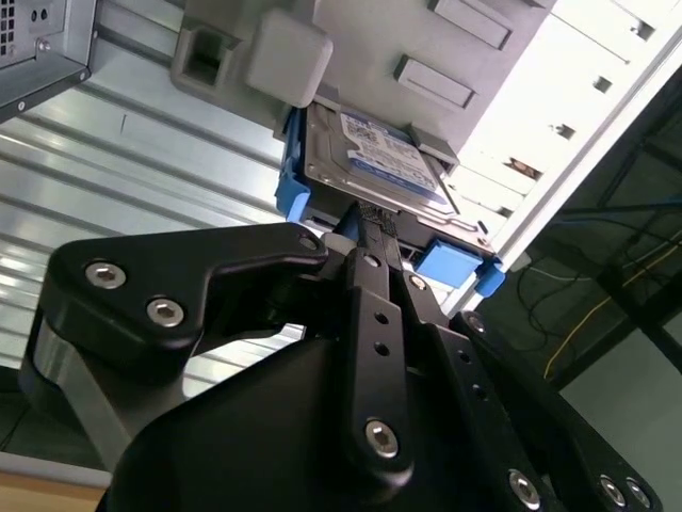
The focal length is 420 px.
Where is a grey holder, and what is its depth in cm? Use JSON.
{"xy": [298, 54], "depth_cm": 15.9}
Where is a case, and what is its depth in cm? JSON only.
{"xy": [32, 43], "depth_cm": 23.9}
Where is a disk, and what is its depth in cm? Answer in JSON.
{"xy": [389, 161], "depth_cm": 24.0}
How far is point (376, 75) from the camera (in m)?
0.295
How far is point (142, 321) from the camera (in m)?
0.066
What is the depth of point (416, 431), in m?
0.077
